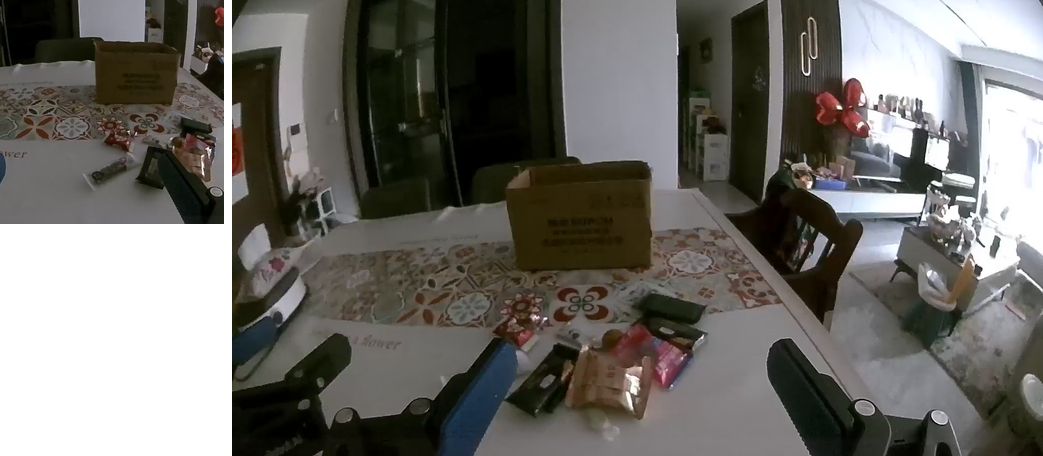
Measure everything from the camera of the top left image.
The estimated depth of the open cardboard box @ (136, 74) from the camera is 0.474m.
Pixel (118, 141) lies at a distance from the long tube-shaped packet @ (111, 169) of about 0.073m.
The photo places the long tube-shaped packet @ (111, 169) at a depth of 0.304m.
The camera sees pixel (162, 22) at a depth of 3.382m.
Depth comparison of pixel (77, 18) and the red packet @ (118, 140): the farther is pixel (77, 18).
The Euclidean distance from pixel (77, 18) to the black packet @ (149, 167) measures 1.455m.
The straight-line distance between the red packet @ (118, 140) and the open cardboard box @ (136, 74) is 0.196m.
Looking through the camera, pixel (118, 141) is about 0.364m away.
